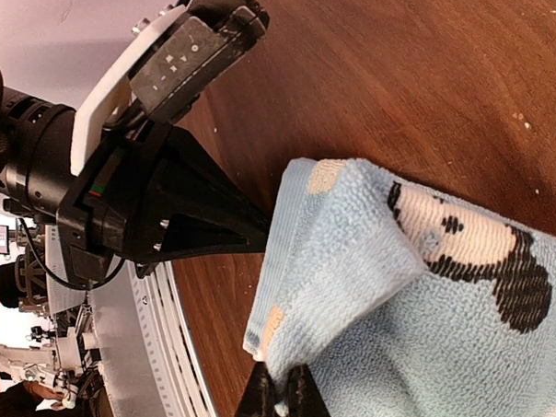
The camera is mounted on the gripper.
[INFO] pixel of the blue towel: [420, 357]
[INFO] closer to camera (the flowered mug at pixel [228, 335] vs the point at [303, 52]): not in frame
